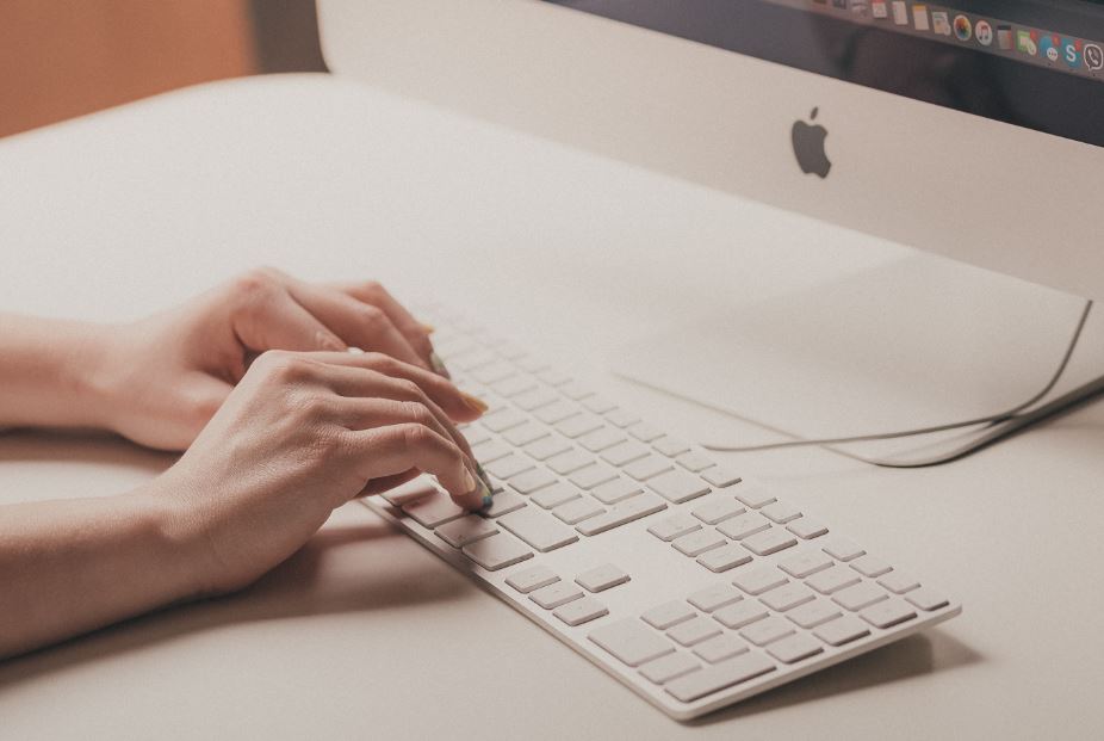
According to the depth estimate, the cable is 894 millimetres from the camera.
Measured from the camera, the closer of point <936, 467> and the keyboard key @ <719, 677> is the keyboard key @ <719, 677>.
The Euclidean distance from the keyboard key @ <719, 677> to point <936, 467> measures 188 millimetres.
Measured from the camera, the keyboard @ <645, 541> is 800 millimetres away.
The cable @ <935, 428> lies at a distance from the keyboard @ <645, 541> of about 159 millimetres.
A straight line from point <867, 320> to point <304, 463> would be 318 millimetres long.
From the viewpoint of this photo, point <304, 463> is 797 millimetres away.
